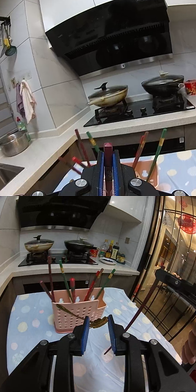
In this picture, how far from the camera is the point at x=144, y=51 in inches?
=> 42.5
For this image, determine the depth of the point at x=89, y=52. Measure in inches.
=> 46.3
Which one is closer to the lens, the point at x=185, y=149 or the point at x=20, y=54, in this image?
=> point at x=185, y=149
